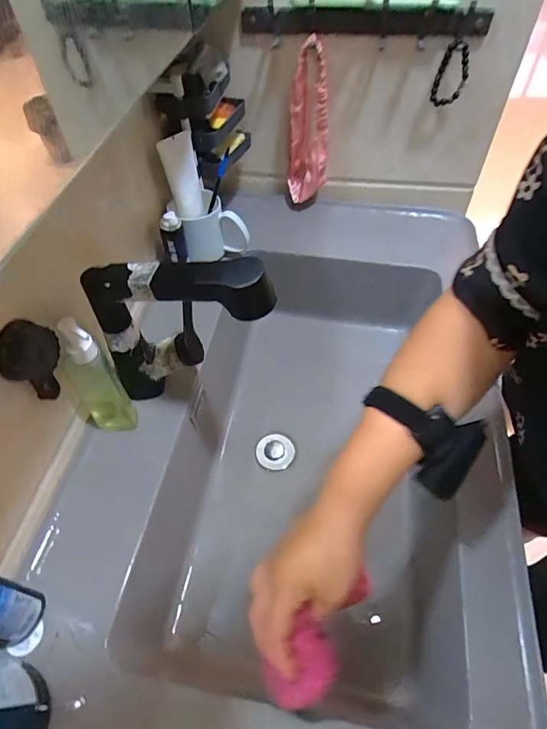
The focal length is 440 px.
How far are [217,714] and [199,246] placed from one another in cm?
56.5

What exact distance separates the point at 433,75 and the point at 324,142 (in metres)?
0.174

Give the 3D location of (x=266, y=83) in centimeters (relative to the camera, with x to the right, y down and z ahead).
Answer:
(-1.1, -42.2, 65.9)

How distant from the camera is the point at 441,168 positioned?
2.355ft

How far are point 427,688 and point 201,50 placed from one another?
2.607 ft

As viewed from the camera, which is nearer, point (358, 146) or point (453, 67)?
point (453, 67)

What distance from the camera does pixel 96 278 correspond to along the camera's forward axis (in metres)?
0.435

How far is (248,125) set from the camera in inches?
27.92

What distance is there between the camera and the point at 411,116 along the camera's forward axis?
0.670 meters

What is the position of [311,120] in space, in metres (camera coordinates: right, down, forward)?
(0.058, -0.372, 0.669)

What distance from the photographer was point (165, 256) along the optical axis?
68.9 cm

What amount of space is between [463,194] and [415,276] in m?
0.190

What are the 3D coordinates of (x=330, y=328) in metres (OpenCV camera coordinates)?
(0.103, -0.066, 0.792)

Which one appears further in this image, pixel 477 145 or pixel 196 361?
pixel 477 145

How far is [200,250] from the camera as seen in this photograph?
0.675 meters

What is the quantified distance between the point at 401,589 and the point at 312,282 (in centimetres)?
45.9

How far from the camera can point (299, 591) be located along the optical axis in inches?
13.35

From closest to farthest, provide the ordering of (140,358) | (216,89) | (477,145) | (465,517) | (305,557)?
(305,557) < (465,517) < (140,358) < (216,89) < (477,145)

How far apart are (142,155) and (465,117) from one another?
0.477m

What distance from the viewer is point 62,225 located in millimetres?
683

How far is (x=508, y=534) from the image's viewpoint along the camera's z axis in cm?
45.0

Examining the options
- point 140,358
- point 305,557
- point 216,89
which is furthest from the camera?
point 216,89

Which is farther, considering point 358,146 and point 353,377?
point 353,377
